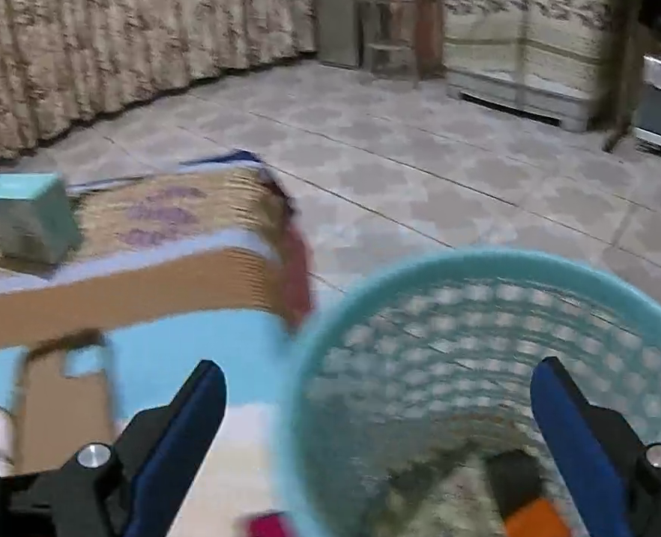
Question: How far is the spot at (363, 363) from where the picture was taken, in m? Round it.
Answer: Approx. 0.29 m.

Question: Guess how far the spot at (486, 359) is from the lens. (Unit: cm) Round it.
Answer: Approx. 35 cm.

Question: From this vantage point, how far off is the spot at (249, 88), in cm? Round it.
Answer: Approx. 247 cm.

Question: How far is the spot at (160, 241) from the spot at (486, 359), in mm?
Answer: Approx. 287 mm.

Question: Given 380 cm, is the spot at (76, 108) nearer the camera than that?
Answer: Yep.

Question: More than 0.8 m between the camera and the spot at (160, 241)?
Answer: Nope.

